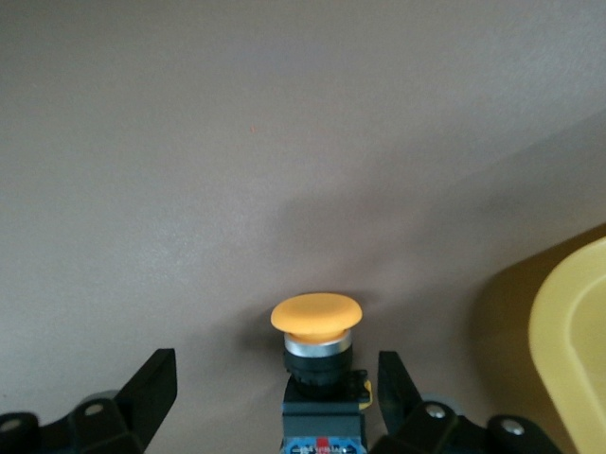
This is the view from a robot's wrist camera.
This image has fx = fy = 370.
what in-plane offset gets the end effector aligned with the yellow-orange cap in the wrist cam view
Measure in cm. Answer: 1.4 to the right, 2.6 up
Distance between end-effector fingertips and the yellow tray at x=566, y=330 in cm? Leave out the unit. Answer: 11.5
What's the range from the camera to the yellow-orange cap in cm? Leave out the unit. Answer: 14.7
